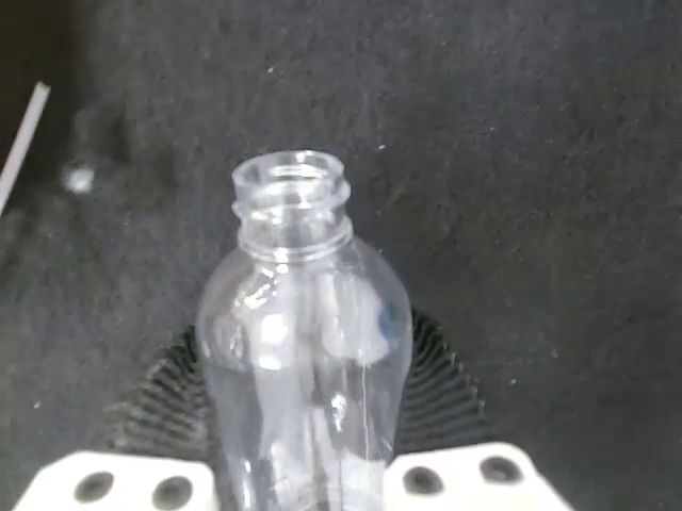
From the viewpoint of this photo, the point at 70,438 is 157mm away.
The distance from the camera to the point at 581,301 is 150mm.
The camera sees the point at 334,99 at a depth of 138mm.
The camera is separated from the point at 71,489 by 74mm.
